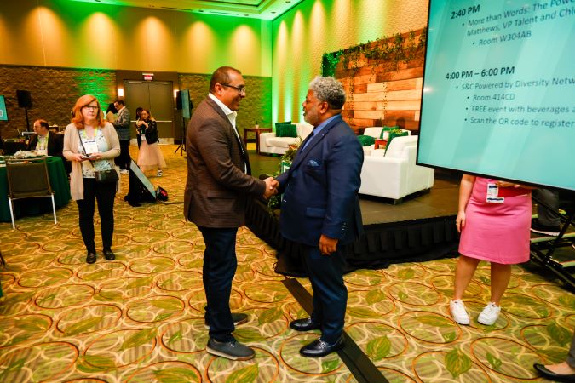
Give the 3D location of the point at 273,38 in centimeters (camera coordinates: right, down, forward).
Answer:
(-53, -556, 1325)

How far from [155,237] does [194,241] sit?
491 millimetres

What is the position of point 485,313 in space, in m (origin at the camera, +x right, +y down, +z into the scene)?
(1.33, 0.82, 2.45)

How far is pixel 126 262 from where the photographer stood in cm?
343

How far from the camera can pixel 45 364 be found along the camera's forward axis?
2.03m

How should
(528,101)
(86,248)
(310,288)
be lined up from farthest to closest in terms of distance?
1. (86,248)
2. (310,288)
3. (528,101)

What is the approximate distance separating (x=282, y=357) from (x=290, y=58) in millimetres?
11053

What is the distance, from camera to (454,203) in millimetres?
4324

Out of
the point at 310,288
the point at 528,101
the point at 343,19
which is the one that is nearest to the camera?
the point at 528,101

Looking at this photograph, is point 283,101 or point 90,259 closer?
point 90,259

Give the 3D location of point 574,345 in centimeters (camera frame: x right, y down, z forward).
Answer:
(147, 79, 187)

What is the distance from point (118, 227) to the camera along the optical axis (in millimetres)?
4441

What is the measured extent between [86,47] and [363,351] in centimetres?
1293

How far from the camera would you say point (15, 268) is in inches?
128

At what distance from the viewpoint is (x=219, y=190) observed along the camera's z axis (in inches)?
75.5

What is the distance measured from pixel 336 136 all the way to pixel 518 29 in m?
0.87

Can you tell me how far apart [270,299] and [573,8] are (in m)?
2.41

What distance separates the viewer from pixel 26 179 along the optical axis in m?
4.34

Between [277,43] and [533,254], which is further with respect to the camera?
[277,43]

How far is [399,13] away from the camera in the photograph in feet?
22.5

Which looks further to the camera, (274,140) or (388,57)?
(274,140)

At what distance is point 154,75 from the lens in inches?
487

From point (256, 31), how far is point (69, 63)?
6.28 m
